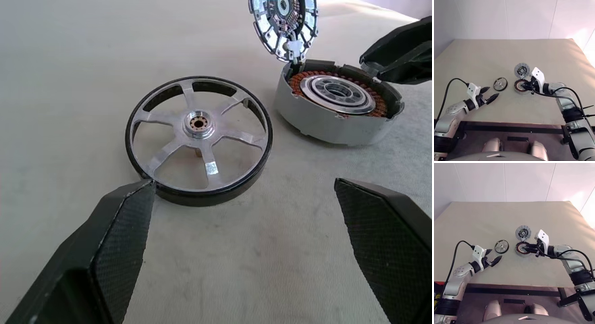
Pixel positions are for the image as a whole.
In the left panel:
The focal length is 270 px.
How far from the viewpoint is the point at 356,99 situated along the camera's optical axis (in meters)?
0.200

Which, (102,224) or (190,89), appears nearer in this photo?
(102,224)

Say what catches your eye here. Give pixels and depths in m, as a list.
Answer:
- black-rimmed spoked rotor (199, 138): 0.147 m

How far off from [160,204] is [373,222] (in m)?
0.104

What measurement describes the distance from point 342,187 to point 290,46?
0.163 metres

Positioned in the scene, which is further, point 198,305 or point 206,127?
point 206,127

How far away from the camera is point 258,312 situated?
0.114 meters

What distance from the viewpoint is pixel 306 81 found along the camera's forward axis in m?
0.214

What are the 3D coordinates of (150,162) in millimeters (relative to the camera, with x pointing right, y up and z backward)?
(-34, 1, -144)

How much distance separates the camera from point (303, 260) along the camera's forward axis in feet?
0.430

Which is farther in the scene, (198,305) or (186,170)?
(186,170)

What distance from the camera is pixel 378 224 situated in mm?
75

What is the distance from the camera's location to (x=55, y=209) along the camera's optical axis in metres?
0.137

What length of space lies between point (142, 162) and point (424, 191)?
18.5cm

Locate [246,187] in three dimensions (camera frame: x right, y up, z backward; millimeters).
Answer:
(19, -13, -149)

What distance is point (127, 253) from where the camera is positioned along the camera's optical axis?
0.242 feet

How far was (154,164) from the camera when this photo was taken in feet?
0.472

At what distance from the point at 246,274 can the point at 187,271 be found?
0.028 m
